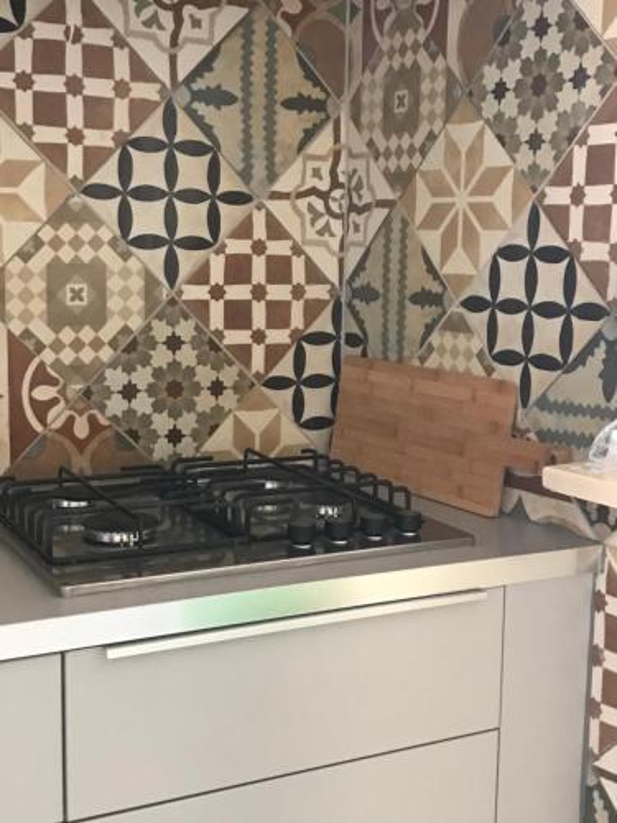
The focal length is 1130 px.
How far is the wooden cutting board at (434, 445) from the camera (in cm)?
187.0
